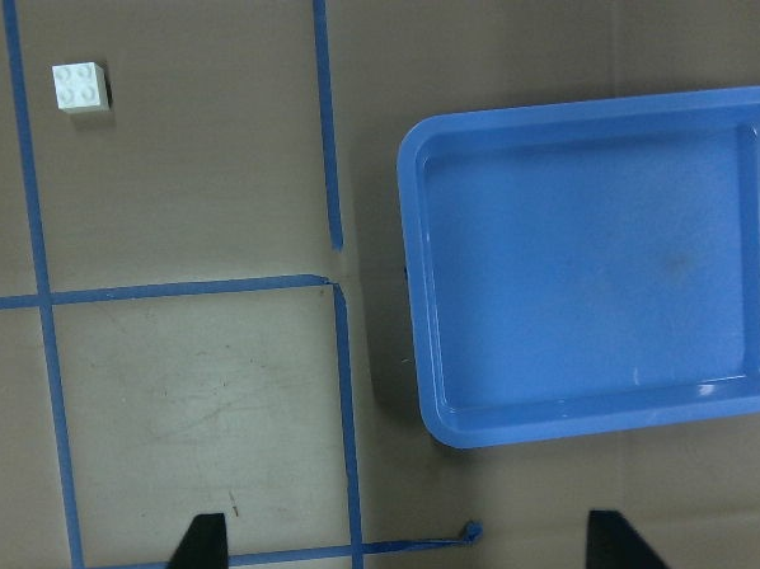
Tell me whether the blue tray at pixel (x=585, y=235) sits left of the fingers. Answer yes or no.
No

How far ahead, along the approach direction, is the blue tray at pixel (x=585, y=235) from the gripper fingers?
35.2 cm

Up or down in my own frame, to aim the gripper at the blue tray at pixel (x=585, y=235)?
Up

